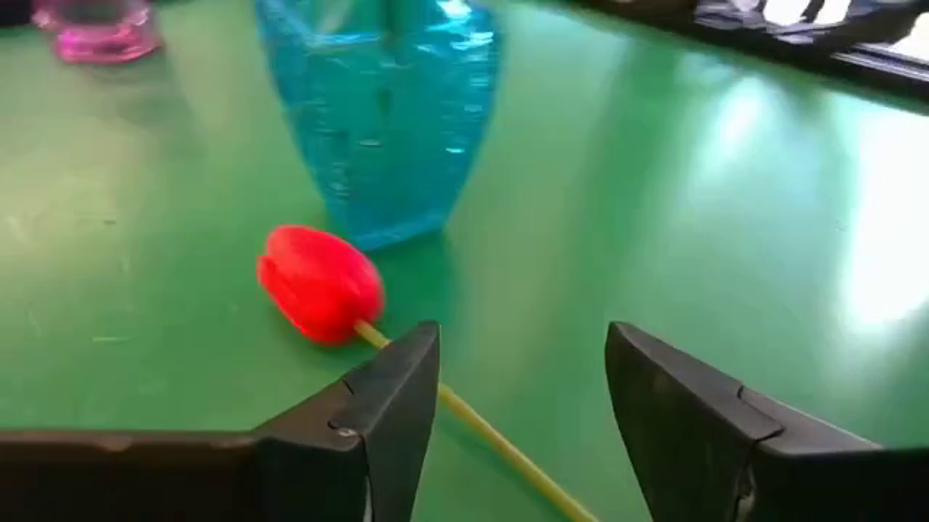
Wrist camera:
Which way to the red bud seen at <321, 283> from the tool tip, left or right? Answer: left
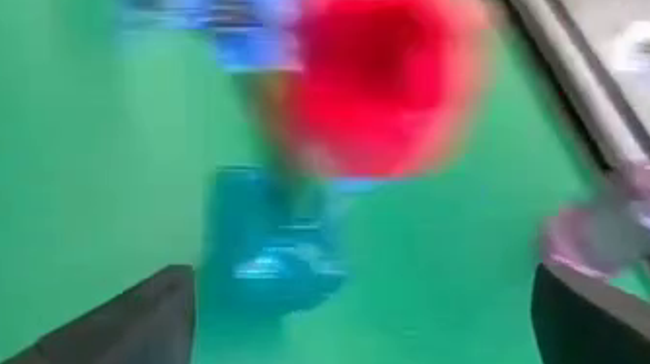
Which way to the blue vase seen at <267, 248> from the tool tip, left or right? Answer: left
